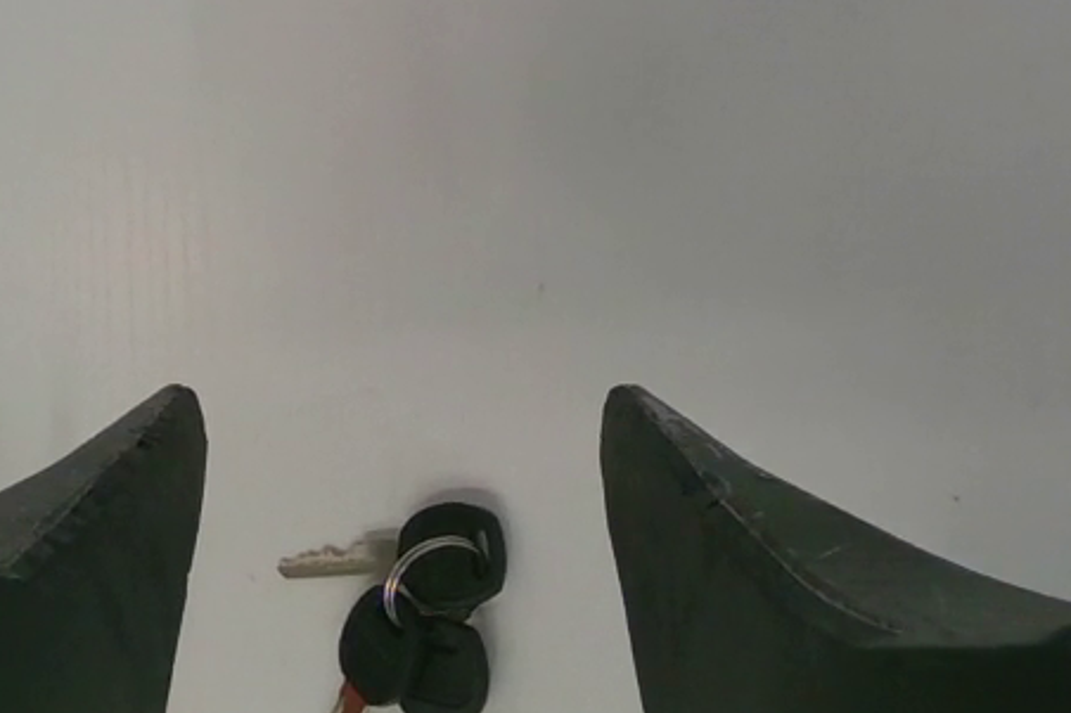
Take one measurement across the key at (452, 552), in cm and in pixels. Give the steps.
Real span ≈ 2.4 cm
Opposite edges: (452, 503), (452, 617)
Apparent span = 617 − 503 = 114 px
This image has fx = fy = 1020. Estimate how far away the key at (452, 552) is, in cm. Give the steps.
Distance from the camera = focal length × real span ÷ apparent span = 1020 × 2.4 ÷ 114 = 21.5 cm
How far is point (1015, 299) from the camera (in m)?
0.198
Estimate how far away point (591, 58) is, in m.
0.233
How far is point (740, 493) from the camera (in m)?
0.101
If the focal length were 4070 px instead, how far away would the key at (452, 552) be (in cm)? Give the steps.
Distance from the camera = focal length × real span ÷ apparent span = 4070 × 2.4 ÷ 114 = 85.7 cm
